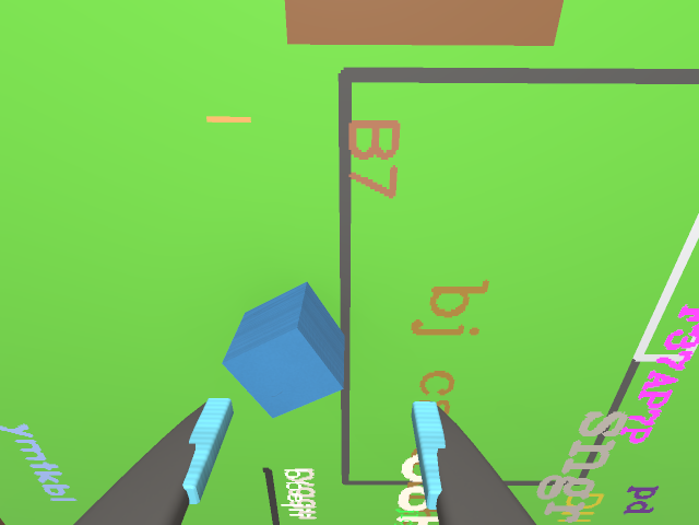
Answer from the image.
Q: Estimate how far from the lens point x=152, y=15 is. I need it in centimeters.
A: 9.3
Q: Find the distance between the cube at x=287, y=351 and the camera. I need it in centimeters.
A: 10.7
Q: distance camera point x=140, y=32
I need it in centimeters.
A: 9.4
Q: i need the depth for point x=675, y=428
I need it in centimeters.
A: 16.1
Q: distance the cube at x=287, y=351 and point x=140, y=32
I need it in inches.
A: 3.7
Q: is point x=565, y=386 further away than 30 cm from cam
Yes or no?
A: No.
